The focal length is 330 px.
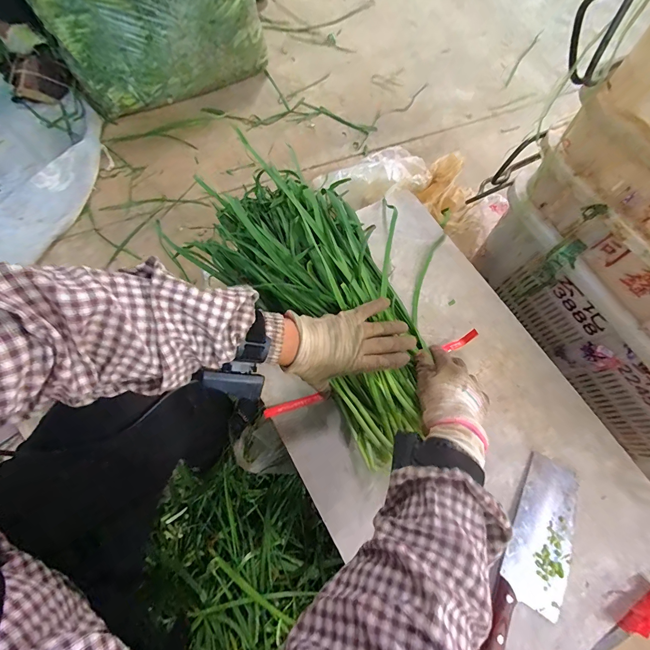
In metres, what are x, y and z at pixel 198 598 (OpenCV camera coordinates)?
(-0.190, 0.412, 0.503)

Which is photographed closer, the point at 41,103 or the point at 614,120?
the point at 614,120

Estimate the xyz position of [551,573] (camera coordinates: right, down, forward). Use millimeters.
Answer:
(286, 314, 422)

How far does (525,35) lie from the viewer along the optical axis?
1.35m

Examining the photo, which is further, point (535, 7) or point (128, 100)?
point (535, 7)

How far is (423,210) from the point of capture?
61.2 centimetres

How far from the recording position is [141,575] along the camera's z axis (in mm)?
537

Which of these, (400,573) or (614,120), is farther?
(614,120)

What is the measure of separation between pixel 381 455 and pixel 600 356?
455 mm

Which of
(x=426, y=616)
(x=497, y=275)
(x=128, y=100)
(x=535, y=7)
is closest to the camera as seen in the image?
(x=426, y=616)

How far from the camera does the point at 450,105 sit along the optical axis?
1.13 m

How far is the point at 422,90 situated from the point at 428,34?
0.29m

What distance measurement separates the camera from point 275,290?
1.610ft

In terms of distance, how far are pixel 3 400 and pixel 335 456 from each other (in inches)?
14.07

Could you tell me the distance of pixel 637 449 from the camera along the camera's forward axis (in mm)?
623

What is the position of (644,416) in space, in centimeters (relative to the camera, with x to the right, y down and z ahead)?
(55.7, 15.9, 58.2)

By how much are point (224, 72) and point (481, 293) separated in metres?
1.08

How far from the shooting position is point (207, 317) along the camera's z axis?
307 mm

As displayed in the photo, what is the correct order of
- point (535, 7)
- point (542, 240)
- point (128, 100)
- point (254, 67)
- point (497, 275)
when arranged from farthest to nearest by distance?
point (535, 7)
point (254, 67)
point (128, 100)
point (497, 275)
point (542, 240)

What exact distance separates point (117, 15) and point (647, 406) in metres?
1.46

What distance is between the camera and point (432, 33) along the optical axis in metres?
1.29

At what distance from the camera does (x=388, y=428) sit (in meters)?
0.42

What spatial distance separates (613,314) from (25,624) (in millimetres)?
764
